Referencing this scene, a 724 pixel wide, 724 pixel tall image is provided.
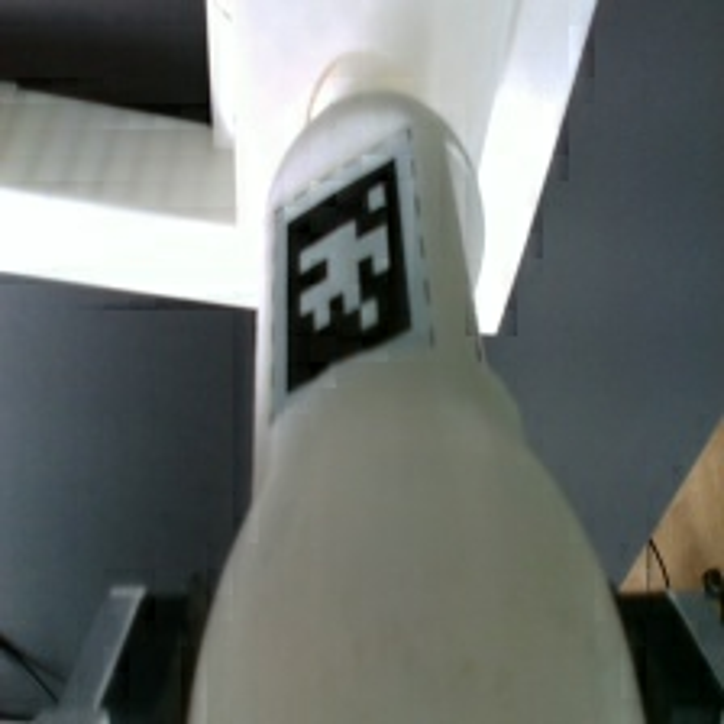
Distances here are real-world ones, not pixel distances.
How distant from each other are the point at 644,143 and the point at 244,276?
0.151 m

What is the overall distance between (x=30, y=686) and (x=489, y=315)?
353mm

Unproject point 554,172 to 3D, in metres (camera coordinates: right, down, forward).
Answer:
(0.072, -0.040, 0.197)

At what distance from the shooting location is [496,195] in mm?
162

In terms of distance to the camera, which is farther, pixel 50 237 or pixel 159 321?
pixel 159 321

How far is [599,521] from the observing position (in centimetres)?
30.5

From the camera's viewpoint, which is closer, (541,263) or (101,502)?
(541,263)

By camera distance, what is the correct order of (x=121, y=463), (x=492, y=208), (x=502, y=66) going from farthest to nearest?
(x=121, y=463) > (x=492, y=208) > (x=502, y=66)

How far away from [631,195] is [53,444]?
0.881 ft

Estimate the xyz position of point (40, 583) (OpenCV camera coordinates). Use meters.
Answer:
(-0.192, 0.075, 0.301)

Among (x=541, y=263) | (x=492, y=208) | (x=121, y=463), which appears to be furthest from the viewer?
(x=121, y=463)

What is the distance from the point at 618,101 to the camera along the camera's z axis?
185 mm

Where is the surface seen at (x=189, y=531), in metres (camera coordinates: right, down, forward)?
(-0.100, 0.055, 0.286)

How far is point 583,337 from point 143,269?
187mm

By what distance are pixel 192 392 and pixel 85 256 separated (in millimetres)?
81

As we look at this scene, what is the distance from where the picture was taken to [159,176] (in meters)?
0.165

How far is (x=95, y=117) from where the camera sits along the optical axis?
6.73 inches

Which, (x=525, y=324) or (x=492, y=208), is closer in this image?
(x=492, y=208)

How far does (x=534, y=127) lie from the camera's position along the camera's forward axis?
0.151 metres

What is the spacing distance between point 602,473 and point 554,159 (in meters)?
0.133

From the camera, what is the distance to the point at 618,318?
0.762ft

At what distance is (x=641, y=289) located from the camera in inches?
8.89

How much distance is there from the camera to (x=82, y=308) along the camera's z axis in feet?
0.704
